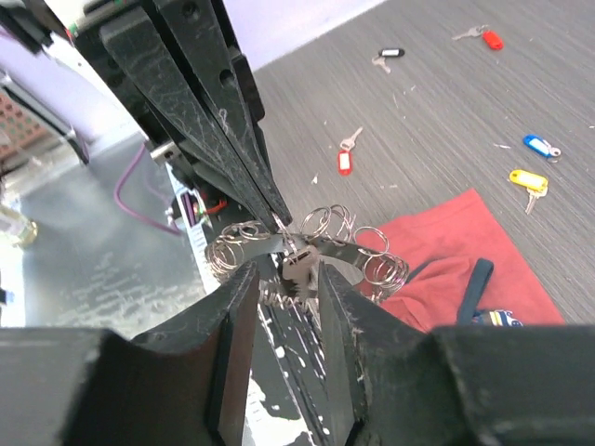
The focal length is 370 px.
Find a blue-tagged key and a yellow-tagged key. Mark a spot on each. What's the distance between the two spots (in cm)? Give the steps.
Blue-tagged key: pixel (535, 143), depth: about 53.4 cm
Yellow-tagged key: pixel (534, 181), depth: about 50.9 cm
Gap in the image plane: about 6.3 cm
Depth gap = 53.4 - 50.9 = 2.5 cm
Distance = sqrt(gap in the image plane^2 + depth gap^2) = sqrt(6.3^2 + 2.5^2) = 6.8 cm
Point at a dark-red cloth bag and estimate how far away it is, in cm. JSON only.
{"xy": [456, 234], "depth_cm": 50.4}
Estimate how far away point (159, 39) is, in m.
0.157
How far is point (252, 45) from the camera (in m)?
0.785
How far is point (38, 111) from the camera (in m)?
0.702
